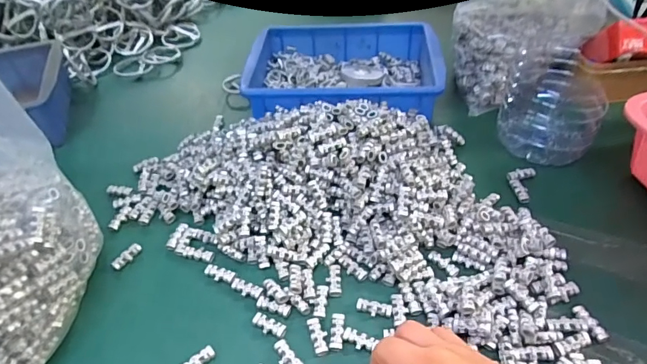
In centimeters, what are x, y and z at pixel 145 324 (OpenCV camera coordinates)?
(-15.5, 12.4, 37.3)

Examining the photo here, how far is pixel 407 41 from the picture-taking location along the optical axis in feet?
2.028

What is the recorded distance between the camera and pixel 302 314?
36.5cm

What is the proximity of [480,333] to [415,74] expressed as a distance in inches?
14.80

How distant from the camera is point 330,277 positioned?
0.390m

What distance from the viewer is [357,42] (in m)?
0.626

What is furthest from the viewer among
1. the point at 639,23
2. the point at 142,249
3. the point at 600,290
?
the point at 639,23

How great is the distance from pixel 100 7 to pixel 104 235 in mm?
494

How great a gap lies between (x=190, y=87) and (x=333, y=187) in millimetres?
358

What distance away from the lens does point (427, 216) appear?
40.9cm

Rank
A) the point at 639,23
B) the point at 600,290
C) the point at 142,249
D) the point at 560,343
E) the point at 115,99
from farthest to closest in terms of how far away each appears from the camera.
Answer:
the point at 115,99
the point at 639,23
the point at 142,249
the point at 600,290
the point at 560,343

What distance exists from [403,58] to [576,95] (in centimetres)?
23.7

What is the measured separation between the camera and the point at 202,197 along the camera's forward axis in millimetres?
464

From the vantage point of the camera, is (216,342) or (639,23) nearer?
(216,342)

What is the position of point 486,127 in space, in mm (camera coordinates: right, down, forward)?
(205, -69, 540)

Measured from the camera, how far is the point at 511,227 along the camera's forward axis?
404mm

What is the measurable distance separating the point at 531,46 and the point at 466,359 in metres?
0.415

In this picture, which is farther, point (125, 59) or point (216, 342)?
point (125, 59)

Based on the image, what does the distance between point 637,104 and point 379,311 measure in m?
0.322

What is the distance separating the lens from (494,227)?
0.403m

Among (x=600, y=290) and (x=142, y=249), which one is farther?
(x=142, y=249)

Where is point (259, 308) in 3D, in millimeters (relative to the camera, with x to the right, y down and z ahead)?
(-56, 110, 372)

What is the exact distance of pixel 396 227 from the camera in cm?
41.0
